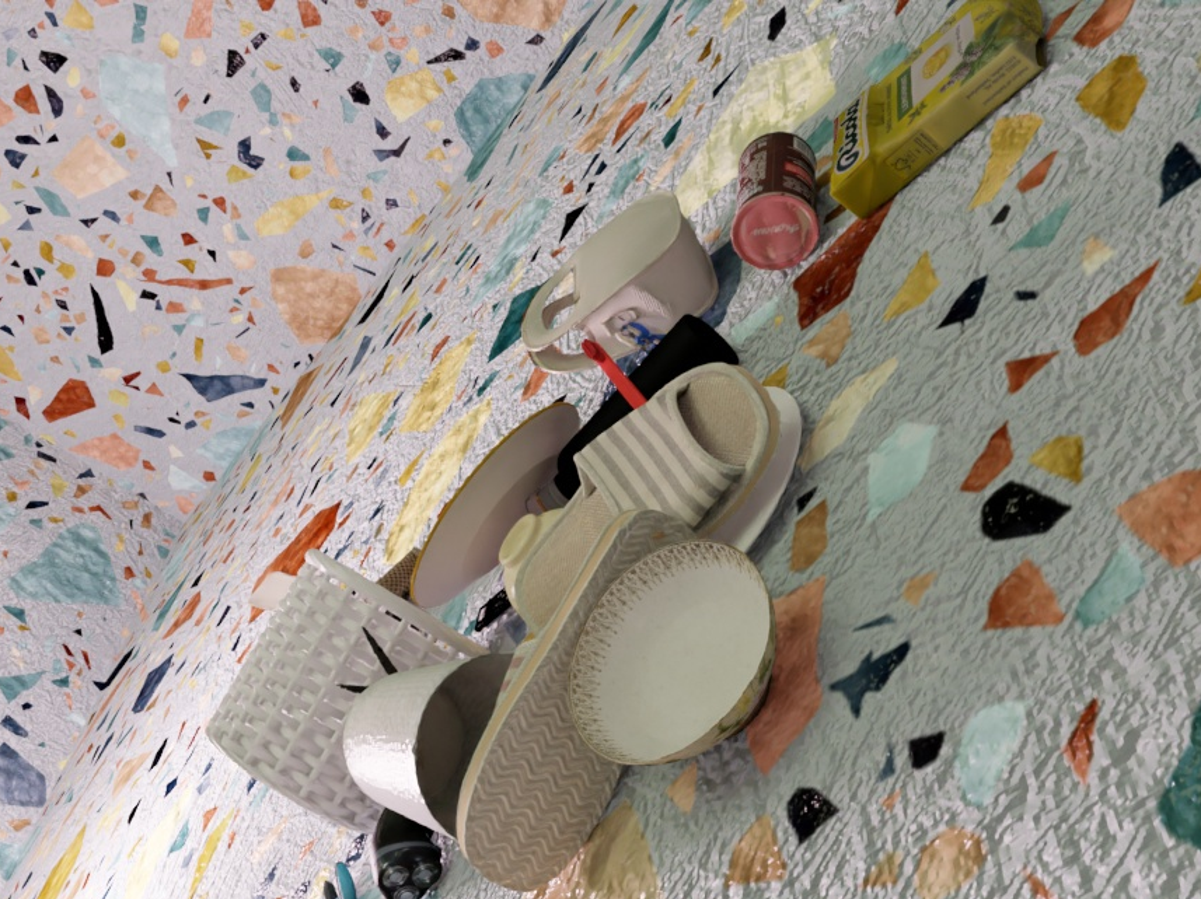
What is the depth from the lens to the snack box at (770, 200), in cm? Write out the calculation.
Opposite edges: (775, 131), (775, 270)
Real span across the view ≈ 11.9 cm
Span in pixels = 270 - 131 = 139 px
Focal length ≈ 1290 px
Distance from the camera = focal length · real span / span in pixels = 1290 · 11.9 / 139 = 110.4 cm
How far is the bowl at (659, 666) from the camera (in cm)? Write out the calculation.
Opposite edges: (670, 544), (670, 762)
Real span across the view ≈ 13.1 cm
Span in pixels = 762 - 544 = 218 px
Distance from the camera = focal length · real span / span in pixels = 1290 · 13.1 / 218 = 77.5 cm
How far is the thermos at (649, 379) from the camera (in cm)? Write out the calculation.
Opposite edges: (552, 481), (727, 341)
Real span across the view ≈ 19.4 cm
Span in pixels = √((727 - 552)² + (481 - 341)²) = 224 px
Distance from the camera = focal length · real span / span in pixels = 1290 · 19.4 / 224 = 111.7 cm
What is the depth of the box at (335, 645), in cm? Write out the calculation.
Opposite edges: (351, 567), (264, 740)
Real span across the view ≈ 20.0 cm
Span in pixels = √((351 - 264)² + (740 - 567)²) = 194 px
Distance from the camera = focal length · real span / span in pixels = 1290 · 20.0 / 194 = 133.0 cm
